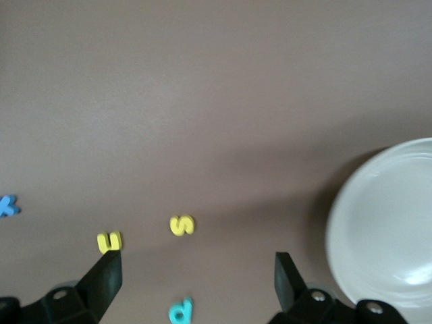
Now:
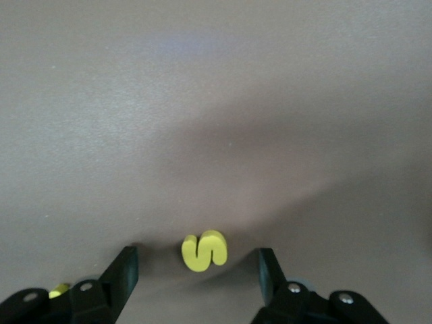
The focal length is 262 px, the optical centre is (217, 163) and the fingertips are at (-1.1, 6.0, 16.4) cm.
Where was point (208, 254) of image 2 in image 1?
[184, 227]
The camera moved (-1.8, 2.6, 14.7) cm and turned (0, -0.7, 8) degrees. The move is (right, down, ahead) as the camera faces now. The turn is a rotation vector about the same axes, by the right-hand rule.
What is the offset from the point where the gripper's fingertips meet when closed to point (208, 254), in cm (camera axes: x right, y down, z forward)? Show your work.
In image 1: (184, 227)
Lens distortion: small
With the camera's turn undone = (184, 227) rotated by (0, 0.7, -8) degrees = (196, 231)
Parallax in y = 231 - 254 = -23 px
Pixels from centre = 231 - 163 = 68 px
Depth = (focal length * move down - pixels from centre * move ahead) / parallax = (262 * 2.6 - 68 * 14.7) / (-23) = (681.2 - 999.6) / (-23) = -318.4 / (-23) = 13.8 cm
Right of the camera = (x - centre x) * depth / focal length = (208 - 217) * 13.8 / 262 = -0.5 cm
Down from the camera = (y - centre y) * depth / focal length = (254 - 163) * 13.8 / 262 = 4.8 cm
From the fingertips = (right, down, depth) - fingertips = (-0.5, 4.8, 13.8) - (-1.1, 6.0, 16.4) = (0.6, -1.2, -2.6) cm
Between the fingers? maybe
